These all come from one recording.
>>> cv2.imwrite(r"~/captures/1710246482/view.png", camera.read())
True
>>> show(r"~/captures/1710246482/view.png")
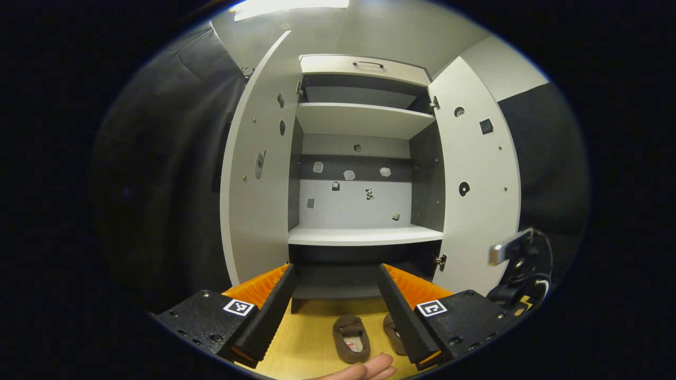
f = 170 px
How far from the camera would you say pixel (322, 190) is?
The depth is 70.9 centimetres.
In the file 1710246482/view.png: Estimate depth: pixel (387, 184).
Its depth is about 71.5 centimetres.
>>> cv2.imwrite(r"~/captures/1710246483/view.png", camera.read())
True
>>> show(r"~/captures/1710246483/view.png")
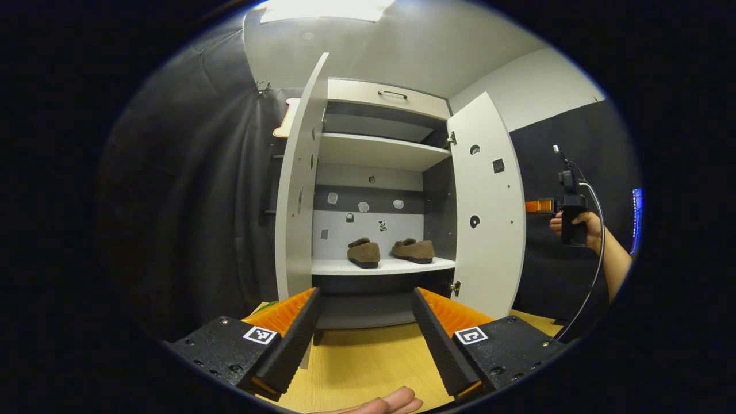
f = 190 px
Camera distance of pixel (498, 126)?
Around 34.7 centimetres.
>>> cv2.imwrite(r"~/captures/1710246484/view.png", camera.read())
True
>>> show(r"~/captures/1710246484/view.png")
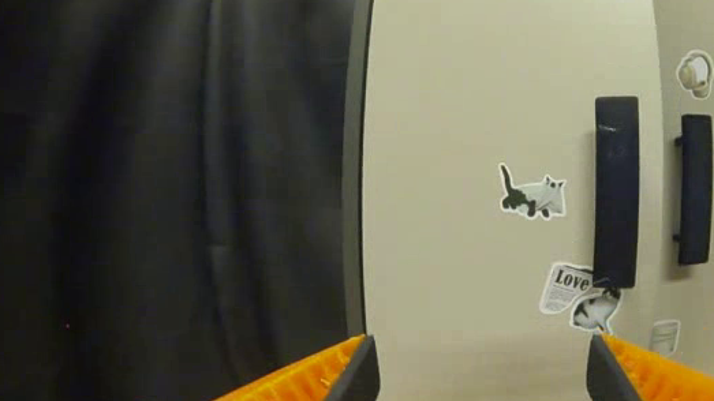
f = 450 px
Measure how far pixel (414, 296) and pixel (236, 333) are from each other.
58.4 centimetres
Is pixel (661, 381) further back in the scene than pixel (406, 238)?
no
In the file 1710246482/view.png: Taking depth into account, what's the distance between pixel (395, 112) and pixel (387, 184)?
Roughly 35.4 centimetres in a straight line.
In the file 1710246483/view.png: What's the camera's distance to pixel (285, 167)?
22.8 centimetres.
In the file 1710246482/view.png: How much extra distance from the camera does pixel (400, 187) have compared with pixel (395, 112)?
Around 23.6 centimetres, I think.
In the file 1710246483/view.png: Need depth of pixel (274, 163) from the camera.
It's about 75.7 centimetres away.
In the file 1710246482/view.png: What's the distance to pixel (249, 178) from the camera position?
It's 21.5 centimetres away.
